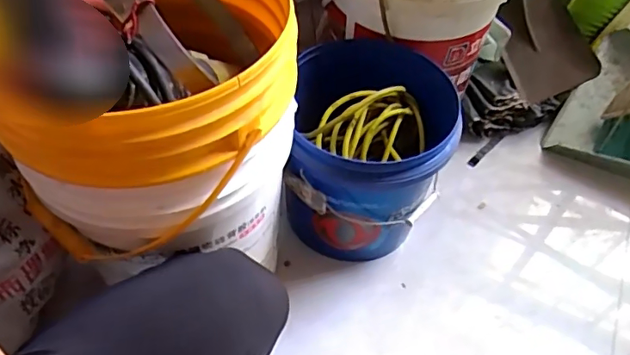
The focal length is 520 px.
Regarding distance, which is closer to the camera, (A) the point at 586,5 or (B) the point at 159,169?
(B) the point at 159,169

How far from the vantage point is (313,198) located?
76.4cm

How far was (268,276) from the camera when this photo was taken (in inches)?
20.69

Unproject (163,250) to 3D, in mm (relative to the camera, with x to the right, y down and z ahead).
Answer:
(-164, 79, 565)

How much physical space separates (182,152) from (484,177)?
2.422ft

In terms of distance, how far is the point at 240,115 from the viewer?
18.41 inches

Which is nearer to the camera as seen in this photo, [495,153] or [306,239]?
[306,239]

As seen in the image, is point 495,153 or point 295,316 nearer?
point 295,316

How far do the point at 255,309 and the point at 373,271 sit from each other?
0.408m

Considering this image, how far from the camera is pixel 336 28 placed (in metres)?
0.926

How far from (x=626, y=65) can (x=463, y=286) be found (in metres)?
0.599

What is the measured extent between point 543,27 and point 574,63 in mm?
102

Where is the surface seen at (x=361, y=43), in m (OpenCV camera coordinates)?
(0.075, -0.213, 0.830)

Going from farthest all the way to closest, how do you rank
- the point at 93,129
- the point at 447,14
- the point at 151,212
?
the point at 447,14 → the point at 151,212 → the point at 93,129

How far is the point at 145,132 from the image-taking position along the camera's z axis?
422 mm

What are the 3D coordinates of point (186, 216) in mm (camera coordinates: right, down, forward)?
(-128, 39, 518)

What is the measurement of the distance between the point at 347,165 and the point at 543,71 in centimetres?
64.7

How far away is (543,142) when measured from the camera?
3.498 ft

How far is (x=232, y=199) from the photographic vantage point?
0.540 meters

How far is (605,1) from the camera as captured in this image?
113.7 centimetres

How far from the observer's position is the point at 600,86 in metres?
1.086

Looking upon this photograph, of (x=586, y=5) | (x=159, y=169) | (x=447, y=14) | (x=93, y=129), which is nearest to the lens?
(x=93, y=129)

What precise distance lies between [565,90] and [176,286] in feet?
3.093
